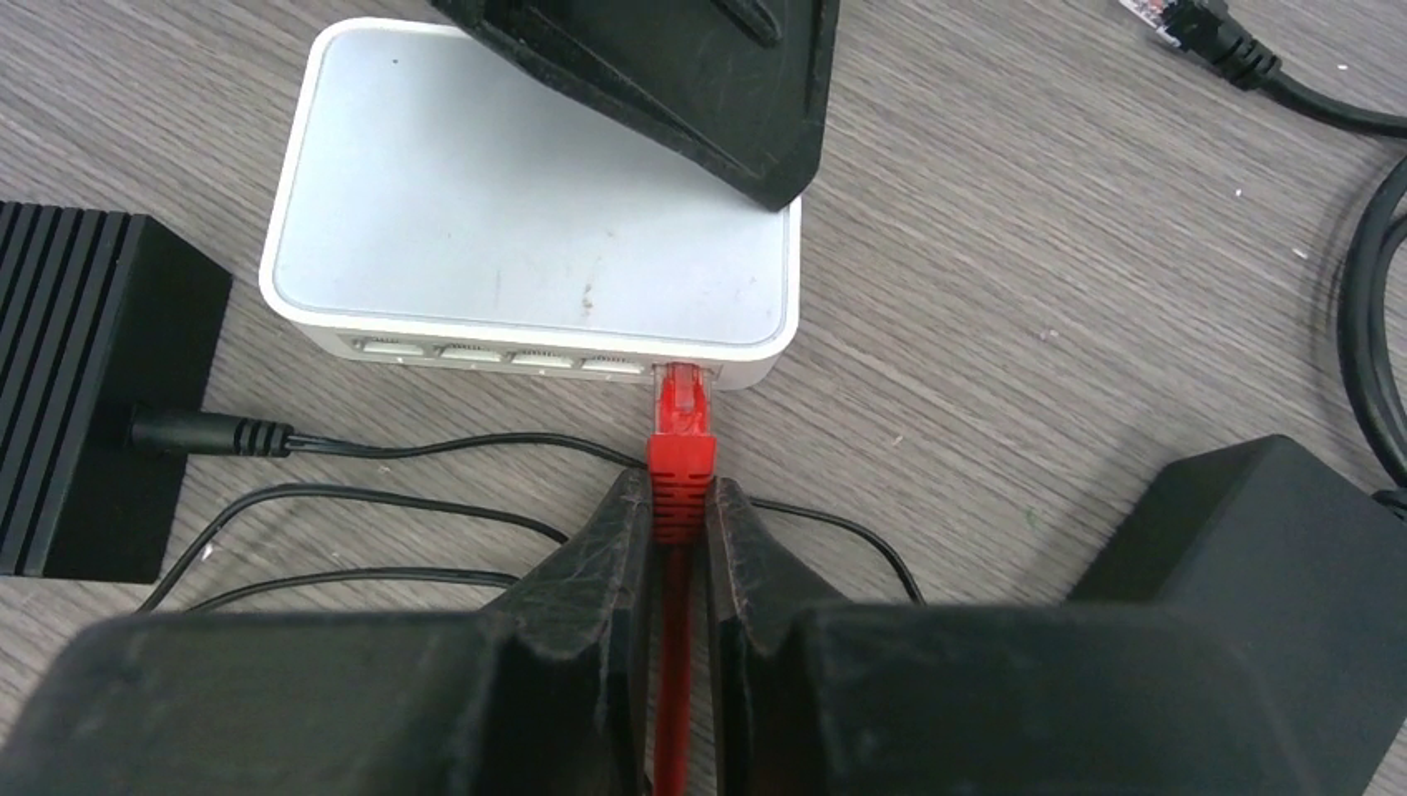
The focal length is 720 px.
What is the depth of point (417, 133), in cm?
14.1
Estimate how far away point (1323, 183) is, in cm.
19.1
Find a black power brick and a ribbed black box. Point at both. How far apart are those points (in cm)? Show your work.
Black power brick: pixel (1258, 546), depth ≈ 13.1 cm
Ribbed black box: pixel (115, 294), depth ≈ 12.6 cm
Offset in the image plane ≈ 21.2 cm
Depth offset = 13.1 - 12.6 = 0.5 cm
Distance = √(offset in the image plane² + depth offset²) = √(21.2² + 0.5²) = 21.2 cm
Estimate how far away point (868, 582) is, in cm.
15.3
